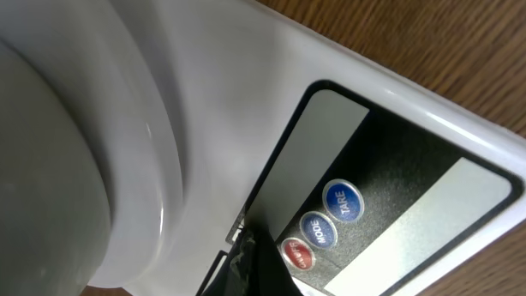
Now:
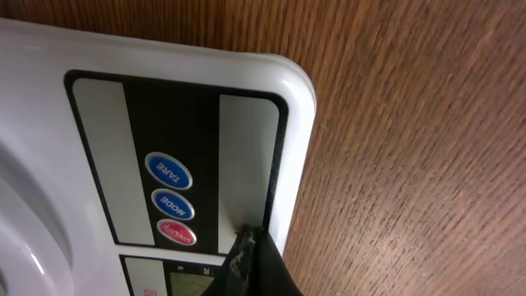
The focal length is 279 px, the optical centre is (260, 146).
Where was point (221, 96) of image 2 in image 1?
[461, 159]
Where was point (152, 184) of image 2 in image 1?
[315, 206]
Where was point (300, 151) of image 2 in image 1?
[495, 234]
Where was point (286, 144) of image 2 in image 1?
[488, 224]
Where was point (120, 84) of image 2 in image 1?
[366, 110]
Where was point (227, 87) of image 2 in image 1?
[474, 154]
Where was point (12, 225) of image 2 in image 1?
[157, 192]
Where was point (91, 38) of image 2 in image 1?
[355, 54]
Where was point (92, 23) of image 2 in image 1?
[320, 29]
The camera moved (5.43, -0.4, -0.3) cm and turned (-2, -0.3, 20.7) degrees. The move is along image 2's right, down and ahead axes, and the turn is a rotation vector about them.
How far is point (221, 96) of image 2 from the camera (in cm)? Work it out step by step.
Same point in image 1: (461, 159)
Lens distortion: small
With the camera's turn undone = (461, 159) rotated by (2, 0.3, -20.7) degrees = (454, 77)
Shift in x = 454 - 221 = 233 px
Pixels from centre = 454 - 260 = 194 px
Depth = (focal length * move right - pixels from centre * move ahead) / shift = (279 * 5.43 - 194 * (-0.3)) / 233 = (1514.97 - (-58.2)) / 233 = 1573.17 / 233 = 6.8 cm
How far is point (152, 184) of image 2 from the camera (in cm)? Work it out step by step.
Same point in image 1: (315, 206)
Lens distortion: small
With the camera's turn undone = (315, 206) rotated by (2, 0.3, -20.7) degrees = (332, 173)
Shift in x = 332 - 152 = 180 px
Pixels from centre = 332 - 260 = 72 px
Depth = (focal length * move right - pixels from centre * move ahead) / shift = (279 * 5.43 - 72 * (-0.3)) / 180 = (1514.97 - (-21.6)) / 180 = 1536.57 / 180 = 8.5 cm
